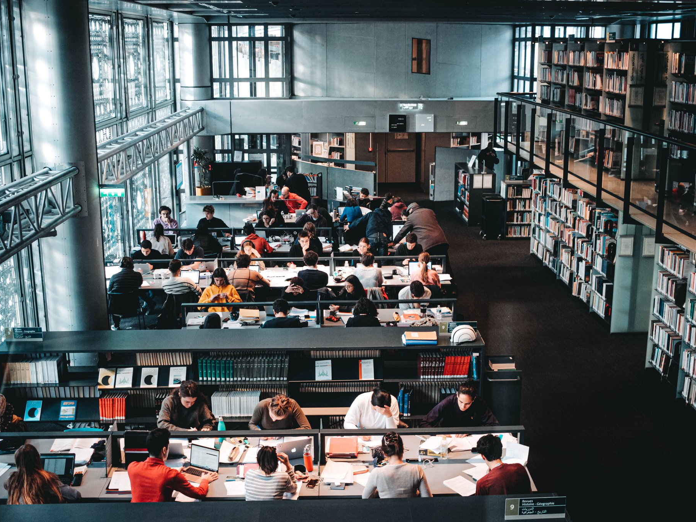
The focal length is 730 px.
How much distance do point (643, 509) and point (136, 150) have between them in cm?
865

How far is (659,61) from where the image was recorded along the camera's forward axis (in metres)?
10.7

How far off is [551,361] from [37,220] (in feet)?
20.5

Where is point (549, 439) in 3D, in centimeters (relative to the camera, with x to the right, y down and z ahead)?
(205, 182, 740)

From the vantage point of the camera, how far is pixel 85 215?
8.07m

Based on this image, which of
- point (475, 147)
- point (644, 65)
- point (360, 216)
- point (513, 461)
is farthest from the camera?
point (475, 147)

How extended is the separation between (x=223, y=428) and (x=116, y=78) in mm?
8354

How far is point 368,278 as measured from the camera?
365 inches

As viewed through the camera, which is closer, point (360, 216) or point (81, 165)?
point (81, 165)

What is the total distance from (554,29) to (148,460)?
54.5 ft

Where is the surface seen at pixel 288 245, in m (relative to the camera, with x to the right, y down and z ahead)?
(-0.97, -0.25, 11.98)

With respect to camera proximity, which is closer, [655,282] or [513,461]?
[513,461]

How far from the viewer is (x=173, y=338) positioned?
6903 mm

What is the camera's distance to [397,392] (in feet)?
22.8

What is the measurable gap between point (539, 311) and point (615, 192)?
303cm

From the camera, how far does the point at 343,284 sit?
960 centimetres

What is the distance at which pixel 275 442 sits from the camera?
5675mm

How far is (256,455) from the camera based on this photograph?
558 cm

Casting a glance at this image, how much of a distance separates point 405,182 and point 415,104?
4788 mm

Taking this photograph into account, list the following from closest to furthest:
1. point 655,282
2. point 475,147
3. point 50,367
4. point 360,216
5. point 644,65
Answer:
point 50,367, point 655,282, point 644,65, point 360,216, point 475,147

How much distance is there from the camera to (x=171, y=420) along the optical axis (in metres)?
6.06

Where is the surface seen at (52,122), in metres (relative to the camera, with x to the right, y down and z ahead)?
(-3.10, -1.46, 7.72)
